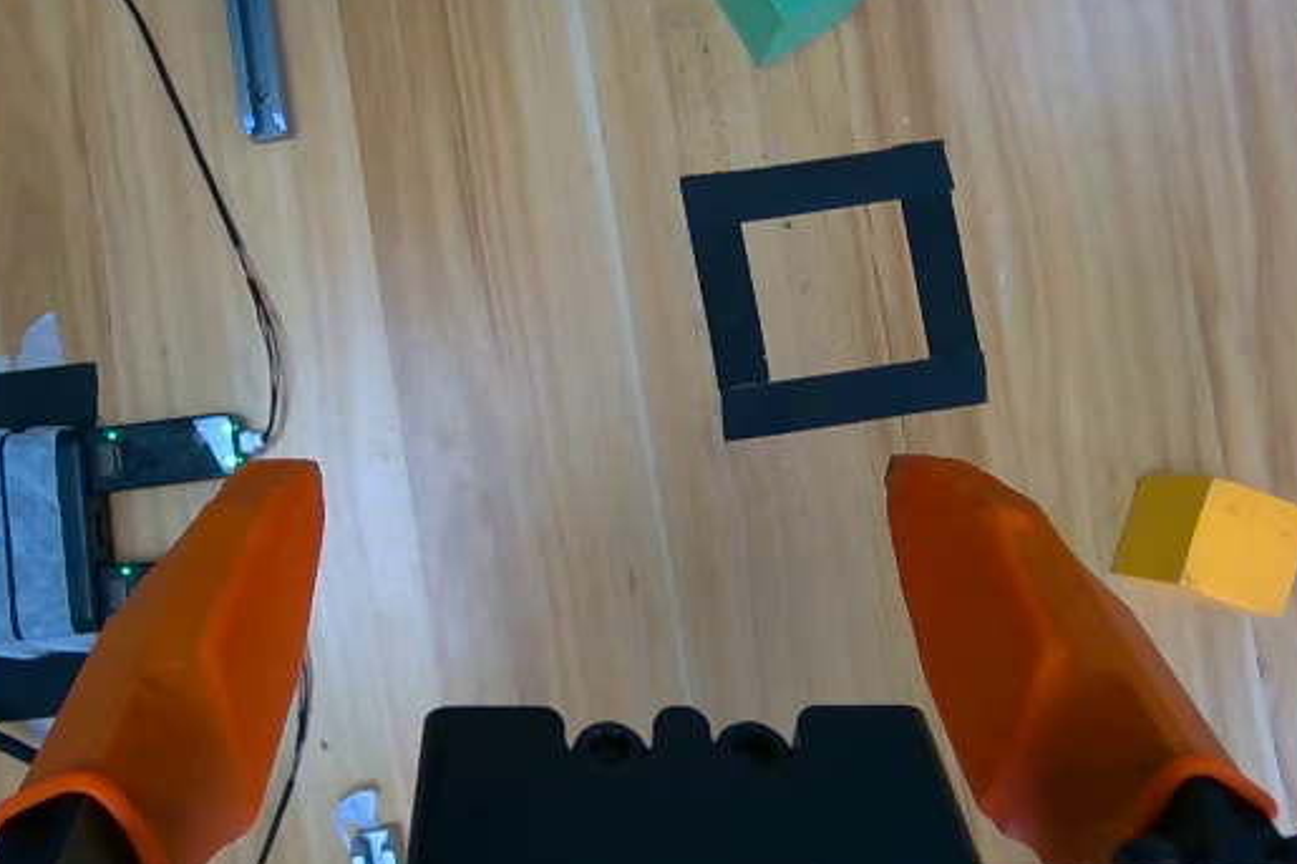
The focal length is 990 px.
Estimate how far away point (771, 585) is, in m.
0.370
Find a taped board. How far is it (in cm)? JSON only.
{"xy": [69, 505], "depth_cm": 34.5}
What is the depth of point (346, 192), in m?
0.371
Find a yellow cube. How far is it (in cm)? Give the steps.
Pixel: (1212, 542)
Opposite edges: (1197, 594), (1230, 483)
Size in pixels = sqrt((1230 - 1197)^2 + (594 - 483)^2) = 116 px
Physical size: about 4.0 cm
Depth = focal length * physical size / size in pixels = 990 * 4.0 / 116 = 34.1 cm
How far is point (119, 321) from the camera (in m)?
0.367
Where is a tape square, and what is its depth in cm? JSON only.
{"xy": [834, 293], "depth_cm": 37.5}
